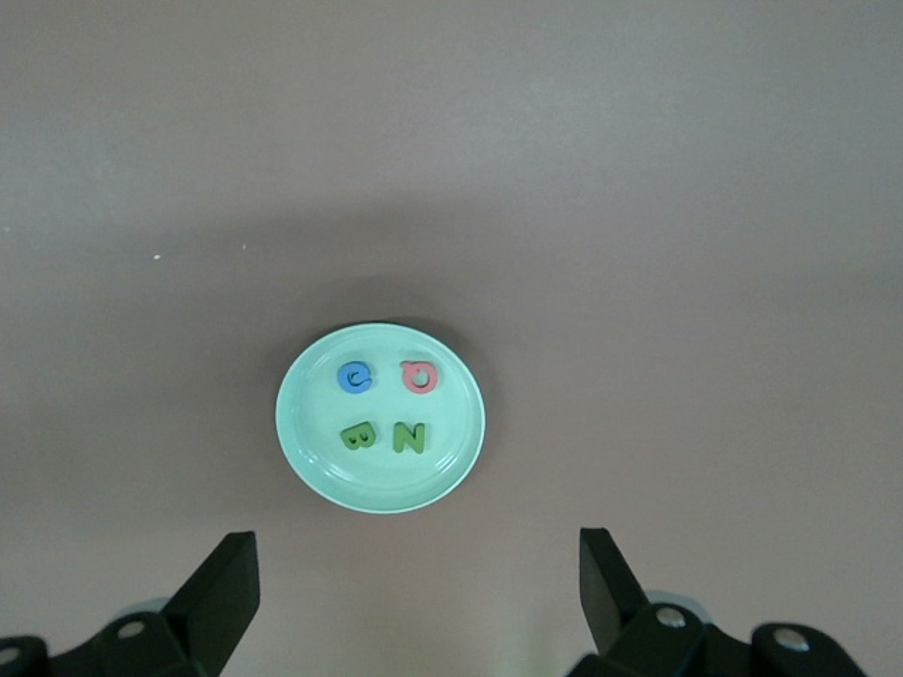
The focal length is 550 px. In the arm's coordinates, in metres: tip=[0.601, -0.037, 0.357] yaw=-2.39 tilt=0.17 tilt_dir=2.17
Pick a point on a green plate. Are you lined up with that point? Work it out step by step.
Green plate: at (308, 439)
Where the gripper would land: (448, 295)
Offset right in the image: about -0.141 m
Offset up in the image: about -0.141 m
Image right, in the arm's axes = (cos(yaw), sin(yaw)) = (cos(-2.39), sin(-2.39)) = (-0.731, -0.683)
Image up, in the arm's axes = (-sin(yaw), cos(yaw)) = (0.683, -0.731)
Move = offset right * image right + offset up * image up = -0.141 * (-0.731, -0.683) + (-0.141) * (0.683, -0.731) = (0.007, 0.199) m
Target = tip + move = (0.601, -0.037) + (0.007, 0.199) = (0.608, 0.162) m
Length of the move = sqrt(0.007^2 + 0.199^2) = 0.199 m
Lined up (within 0.02 m)? 0.199 >= 0.02, so no
